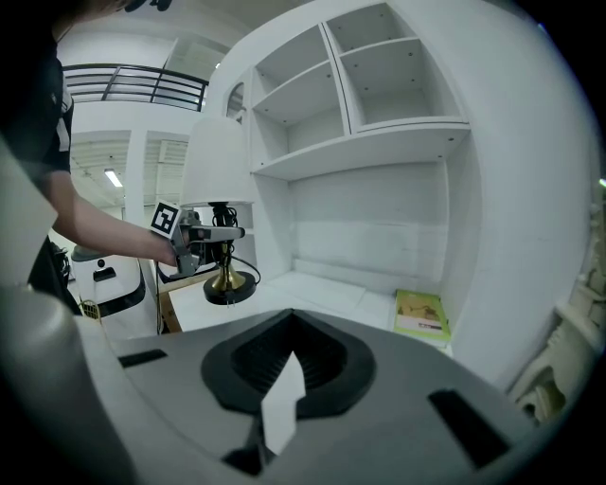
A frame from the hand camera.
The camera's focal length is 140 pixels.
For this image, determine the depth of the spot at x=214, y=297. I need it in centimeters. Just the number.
26.5

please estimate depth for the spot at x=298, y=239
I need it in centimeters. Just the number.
76.3

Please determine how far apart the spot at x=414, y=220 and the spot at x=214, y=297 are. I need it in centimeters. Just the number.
64.5

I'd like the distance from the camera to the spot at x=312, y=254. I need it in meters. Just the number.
0.721

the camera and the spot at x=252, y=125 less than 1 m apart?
Yes.

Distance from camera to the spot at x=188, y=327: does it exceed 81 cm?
No.

